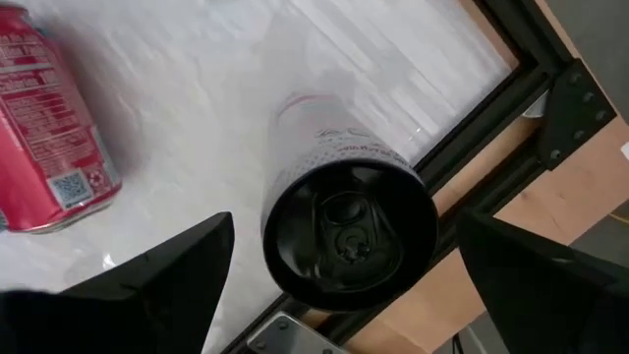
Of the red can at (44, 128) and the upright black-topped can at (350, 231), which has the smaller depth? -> Pretty sure it's the upright black-topped can.
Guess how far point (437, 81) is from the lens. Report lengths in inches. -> It's 9.4 in away.
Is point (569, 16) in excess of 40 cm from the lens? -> No
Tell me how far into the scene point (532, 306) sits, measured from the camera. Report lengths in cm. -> About 7.6 cm.
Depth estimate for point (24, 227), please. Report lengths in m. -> Estimated at 0.182 m.
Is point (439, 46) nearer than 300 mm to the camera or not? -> Yes
